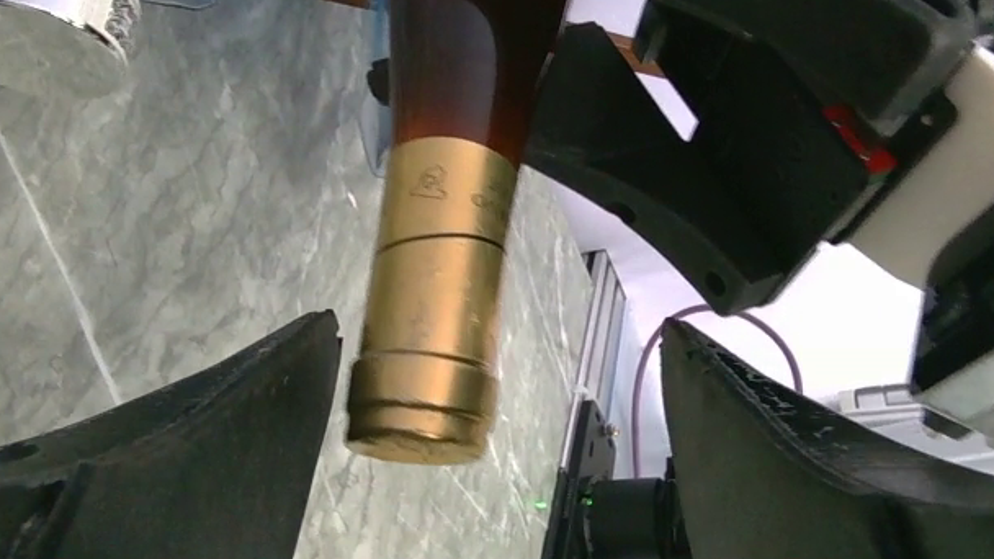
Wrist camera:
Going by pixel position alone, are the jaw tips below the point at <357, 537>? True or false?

False

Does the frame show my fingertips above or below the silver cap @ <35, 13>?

Below

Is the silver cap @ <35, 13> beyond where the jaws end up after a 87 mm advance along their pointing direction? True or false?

False

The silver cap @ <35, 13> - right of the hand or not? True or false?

False

